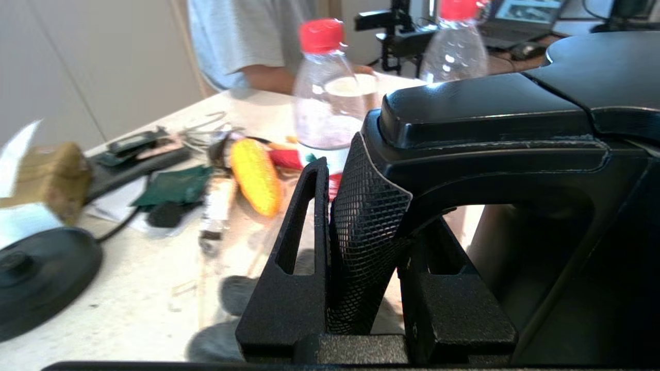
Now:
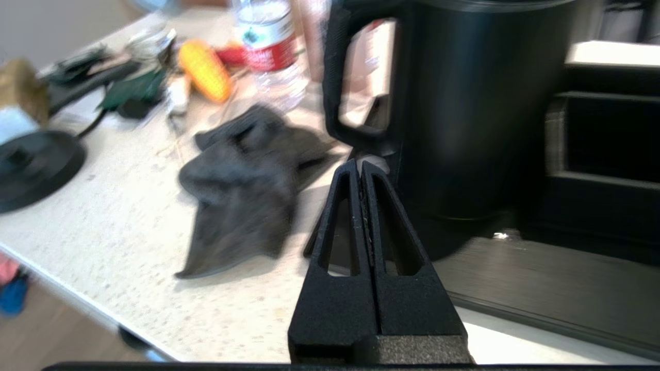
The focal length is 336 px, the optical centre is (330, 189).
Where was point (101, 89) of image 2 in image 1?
[143, 180]
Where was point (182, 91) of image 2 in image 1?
[224, 203]
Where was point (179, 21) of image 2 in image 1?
[243, 106]
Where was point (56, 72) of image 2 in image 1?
[106, 154]
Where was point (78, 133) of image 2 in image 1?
[101, 235]
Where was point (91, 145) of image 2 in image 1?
[111, 253]
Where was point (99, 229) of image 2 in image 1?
out of view
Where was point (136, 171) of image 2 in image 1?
[146, 308]
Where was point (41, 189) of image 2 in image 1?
[29, 319]
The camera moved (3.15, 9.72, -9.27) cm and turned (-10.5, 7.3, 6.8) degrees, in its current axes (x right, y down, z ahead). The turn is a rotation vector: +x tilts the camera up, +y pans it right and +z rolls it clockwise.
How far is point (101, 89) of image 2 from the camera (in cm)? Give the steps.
Same point in image 1: (143, 180)
Lens distortion: small
With the camera's turn undone = (143, 180) rotated by (10.5, -7.3, -6.8) degrees = (75, 141)
Parallax in y = 141 - 89 = 52 px
Pixels from centre = 141 - 189 = -48 px
Depth = (focal length × move down - pixels from centre × move ahead) / parallax = (336 × 9.72 - (-48) × (-9.27)) / 52 = (3265.92 - 444.96) / 52 = 2820.96 / 52 = 54.2 cm
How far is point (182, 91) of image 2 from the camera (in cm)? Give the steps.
Same point in image 1: (224, 203)
Lens distortion: small
With the camera's turn undone = (224, 203) rotated by (10.5, -7.3, -6.8) degrees = (173, 156)
Parallax in y = 156 - 91 = 65 px
Pixels from centre = 156 - 189 = -33 px
Depth = (focal length × move down - pixels from centre × move ahead) / parallax = (336 × 9.72 - (-33) × (-9.27)) / 65 = (3265.92 - 305.91) / 65 = 2960.01 / 65 = 45.5 cm
